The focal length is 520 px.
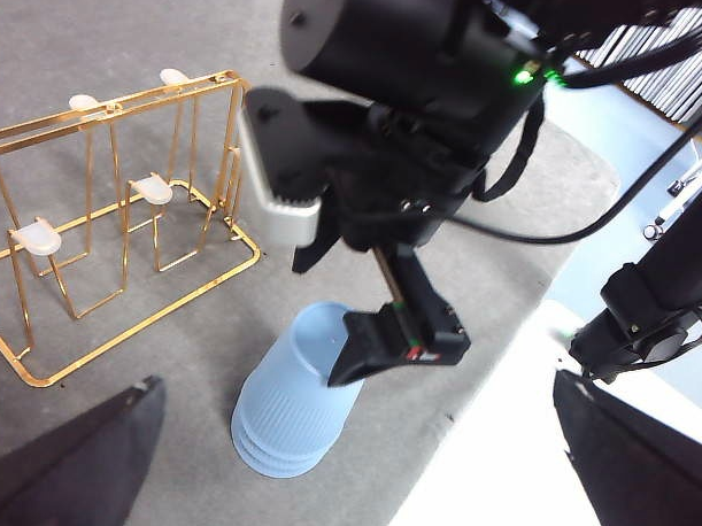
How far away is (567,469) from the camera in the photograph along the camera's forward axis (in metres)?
0.499

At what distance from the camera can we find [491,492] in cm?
46.1

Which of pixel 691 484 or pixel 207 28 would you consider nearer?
pixel 691 484

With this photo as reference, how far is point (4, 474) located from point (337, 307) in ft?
0.874

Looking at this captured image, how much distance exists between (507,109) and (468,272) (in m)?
0.426

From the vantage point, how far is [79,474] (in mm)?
92

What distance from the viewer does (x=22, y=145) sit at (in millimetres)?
320

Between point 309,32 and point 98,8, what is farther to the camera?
point 98,8

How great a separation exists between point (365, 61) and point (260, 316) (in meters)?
0.348

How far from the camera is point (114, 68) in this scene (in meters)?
0.658

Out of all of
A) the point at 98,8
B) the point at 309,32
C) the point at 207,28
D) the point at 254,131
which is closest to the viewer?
the point at 309,32

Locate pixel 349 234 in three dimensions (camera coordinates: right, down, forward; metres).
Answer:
(-0.001, -0.015, 0.269)

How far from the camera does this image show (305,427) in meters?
0.349

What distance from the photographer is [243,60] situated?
759 millimetres

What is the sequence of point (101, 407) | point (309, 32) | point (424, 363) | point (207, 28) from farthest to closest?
1. point (207, 28)
2. point (424, 363)
3. point (309, 32)
4. point (101, 407)

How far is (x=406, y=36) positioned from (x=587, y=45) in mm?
73

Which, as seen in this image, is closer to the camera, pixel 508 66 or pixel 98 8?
pixel 508 66

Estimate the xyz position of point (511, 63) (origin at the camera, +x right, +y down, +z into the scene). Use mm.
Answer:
(63, -78, 205)

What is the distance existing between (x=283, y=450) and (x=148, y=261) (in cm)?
23.6

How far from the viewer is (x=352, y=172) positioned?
241 mm

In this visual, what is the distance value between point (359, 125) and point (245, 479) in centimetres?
29.5

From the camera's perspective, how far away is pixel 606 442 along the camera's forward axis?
98 millimetres

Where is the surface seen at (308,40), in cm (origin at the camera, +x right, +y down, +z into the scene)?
(-1.5, -8.1, 19.1)
